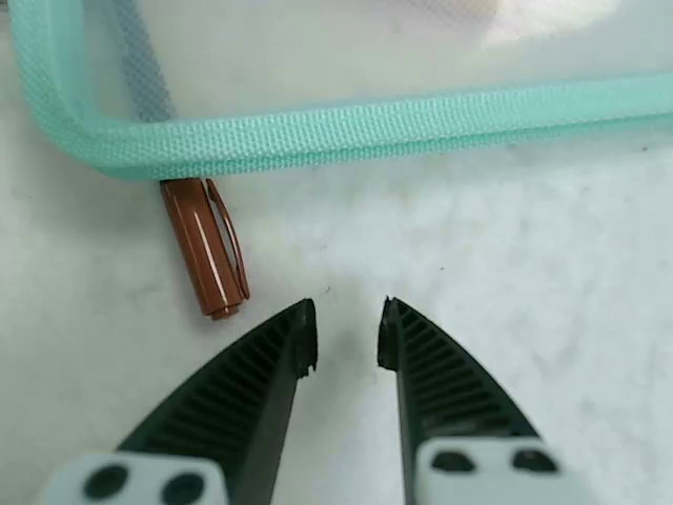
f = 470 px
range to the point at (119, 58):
16 centimetres
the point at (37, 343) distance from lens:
16 centimetres
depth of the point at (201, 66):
17 centimetres
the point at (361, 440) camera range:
17 centimetres
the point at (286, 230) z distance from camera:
17 centimetres
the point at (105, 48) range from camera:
16 centimetres
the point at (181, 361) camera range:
16 centimetres
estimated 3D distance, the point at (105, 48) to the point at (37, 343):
10 centimetres
